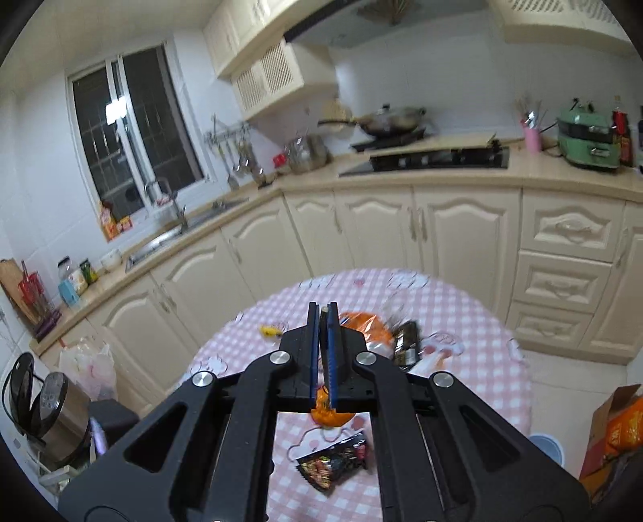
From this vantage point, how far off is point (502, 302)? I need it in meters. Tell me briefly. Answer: Around 0.8 m.
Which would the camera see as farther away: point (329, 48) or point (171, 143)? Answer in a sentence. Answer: The farther one is point (171, 143).
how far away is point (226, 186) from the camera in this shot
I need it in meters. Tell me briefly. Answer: 1.7 m or so.
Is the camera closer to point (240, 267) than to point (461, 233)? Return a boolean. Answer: false
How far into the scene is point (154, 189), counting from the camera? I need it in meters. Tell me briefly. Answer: 1.4 m, roughly.
